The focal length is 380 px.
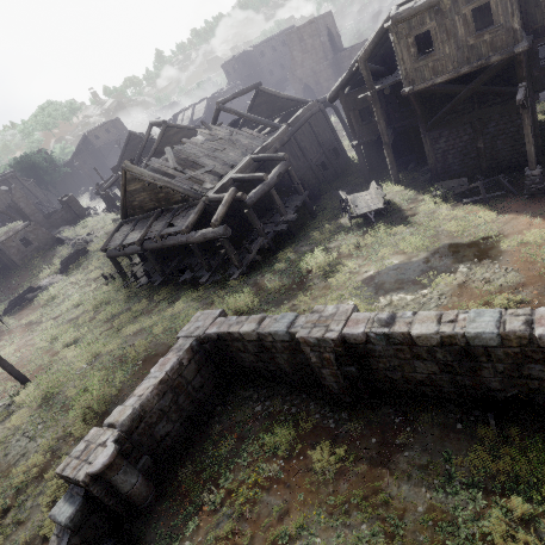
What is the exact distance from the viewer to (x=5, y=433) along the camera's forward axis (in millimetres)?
14863

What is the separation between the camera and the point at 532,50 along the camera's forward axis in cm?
1634

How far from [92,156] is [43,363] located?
72.9 metres

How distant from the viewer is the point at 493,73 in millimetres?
15986

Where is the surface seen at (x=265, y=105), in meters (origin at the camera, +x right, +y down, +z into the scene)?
(-0.40, -13.77, 31.99)

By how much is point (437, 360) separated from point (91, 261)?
99.7 feet

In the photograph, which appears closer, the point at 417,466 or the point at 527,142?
the point at 417,466

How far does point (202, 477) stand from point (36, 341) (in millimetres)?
18455

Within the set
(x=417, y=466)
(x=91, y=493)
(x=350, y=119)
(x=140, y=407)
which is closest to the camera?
(x=417, y=466)

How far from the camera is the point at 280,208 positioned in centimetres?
2208

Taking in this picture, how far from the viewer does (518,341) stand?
7003mm

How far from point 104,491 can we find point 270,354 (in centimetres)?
526

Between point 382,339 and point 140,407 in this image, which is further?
point 140,407

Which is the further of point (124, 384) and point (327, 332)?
point (124, 384)

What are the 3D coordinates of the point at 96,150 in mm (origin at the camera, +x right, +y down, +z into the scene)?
(-35569, -24919, 83085)

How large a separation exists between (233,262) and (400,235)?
8.39 metres

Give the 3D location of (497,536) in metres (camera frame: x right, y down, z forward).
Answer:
(3.94, 4.59, 6.18)

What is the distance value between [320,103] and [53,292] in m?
24.2

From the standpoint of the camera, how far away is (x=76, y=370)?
56.9ft

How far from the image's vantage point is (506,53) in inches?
588

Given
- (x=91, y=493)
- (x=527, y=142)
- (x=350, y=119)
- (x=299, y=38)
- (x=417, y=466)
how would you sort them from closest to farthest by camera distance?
1. (x=417, y=466)
2. (x=91, y=493)
3. (x=527, y=142)
4. (x=350, y=119)
5. (x=299, y=38)

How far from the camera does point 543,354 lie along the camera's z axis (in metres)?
6.91

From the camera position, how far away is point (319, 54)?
151ft
